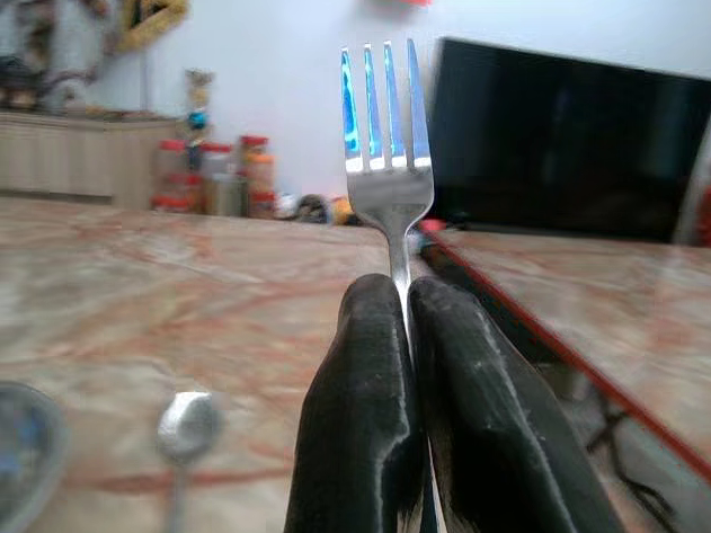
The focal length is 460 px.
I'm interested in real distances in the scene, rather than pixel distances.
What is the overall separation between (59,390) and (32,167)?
0.850m

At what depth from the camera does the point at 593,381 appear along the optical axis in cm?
48.1

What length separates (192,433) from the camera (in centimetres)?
30.5

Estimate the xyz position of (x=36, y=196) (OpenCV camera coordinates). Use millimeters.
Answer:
(-713, -156, 1011)

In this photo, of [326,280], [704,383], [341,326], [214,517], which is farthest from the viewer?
[326,280]

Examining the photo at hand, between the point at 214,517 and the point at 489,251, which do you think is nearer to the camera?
the point at 214,517

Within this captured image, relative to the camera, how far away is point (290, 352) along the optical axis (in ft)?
1.453

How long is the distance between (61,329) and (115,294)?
91 mm

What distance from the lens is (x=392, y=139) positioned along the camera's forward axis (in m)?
0.131

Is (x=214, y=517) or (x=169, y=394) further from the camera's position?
(x=169, y=394)

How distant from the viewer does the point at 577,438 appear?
0.065 metres

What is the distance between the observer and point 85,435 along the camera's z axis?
30.7cm

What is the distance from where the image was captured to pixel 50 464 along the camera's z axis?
226 mm

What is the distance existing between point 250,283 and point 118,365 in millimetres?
231

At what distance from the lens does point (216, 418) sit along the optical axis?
12.93 inches

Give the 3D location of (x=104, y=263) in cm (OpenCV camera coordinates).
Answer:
(-34.9, -0.4, 62.9)

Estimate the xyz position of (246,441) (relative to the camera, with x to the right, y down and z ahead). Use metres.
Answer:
(-0.077, 0.123, 0.319)

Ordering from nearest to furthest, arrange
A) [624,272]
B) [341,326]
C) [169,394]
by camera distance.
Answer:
[341,326] → [169,394] → [624,272]

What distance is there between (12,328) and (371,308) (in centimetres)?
48.9

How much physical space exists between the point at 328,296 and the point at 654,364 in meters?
0.381

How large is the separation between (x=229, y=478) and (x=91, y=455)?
0.295 ft

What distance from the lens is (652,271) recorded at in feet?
2.993

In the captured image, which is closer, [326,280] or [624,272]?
[326,280]
